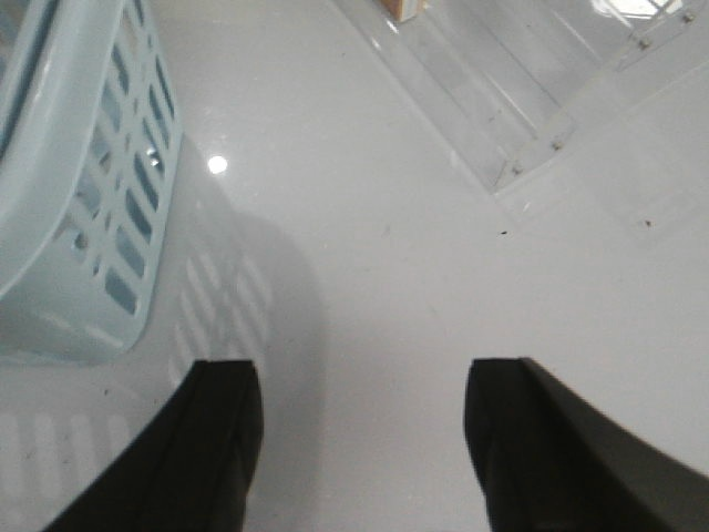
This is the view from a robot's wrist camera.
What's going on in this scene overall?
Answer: A gripper's two dark fingers reach in over a pale, slightly shiny surface, with nothing held between them. A light blue plastic basket with slotted sides stands on the left, and a clear acrylic structure is at the upper right.
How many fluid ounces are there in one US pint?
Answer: 16 fluid ounces
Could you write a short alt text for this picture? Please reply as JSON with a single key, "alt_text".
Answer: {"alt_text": "Two dark gripper fingers above a pale tabletop, with a light blue slotted plastic basket and a clear acrylic piece nearby."}
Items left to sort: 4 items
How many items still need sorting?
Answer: 4 items
Work out whether the spot at column 288, row 514 or the spot at column 607, row 259 is the more distant one. Answer in a sentence.
Answer: Looking at the spot at column 288, row 514 and the spot at column 607, row 259, the one further back is the spot at column 607, row 259.
From the camera's point of view, which is nearer: the spot at column 491, row 88 or the spot at column 664, row 361? Answer in a sentence.
Answer: The spot at column 491, row 88 and the spot at column 664, row 361 differ in depth, and the closer of them is the spot at column 664, row 361.
Measure the spot at column 70, row 63 to the basket near column 78, row 167, straight line. Give it in millimetres. Answer in a sentence.
Answer: Between the spot at column 70, row 63 and the basket near column 78, row 167, the distance is 28 mm.
Quick one: depth of the basket near column 78, row 167, in millimetres? Answer in a sentence.
Answer: Seen from the camera, the basket near column 78, row 167 lies at a depth of 153 mm.
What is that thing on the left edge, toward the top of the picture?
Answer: It's a light blue plastic basket with slotted sides.
